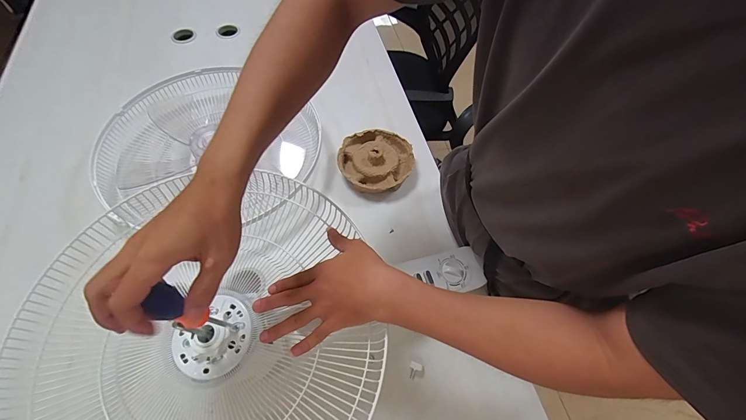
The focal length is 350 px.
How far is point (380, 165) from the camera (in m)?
0.753
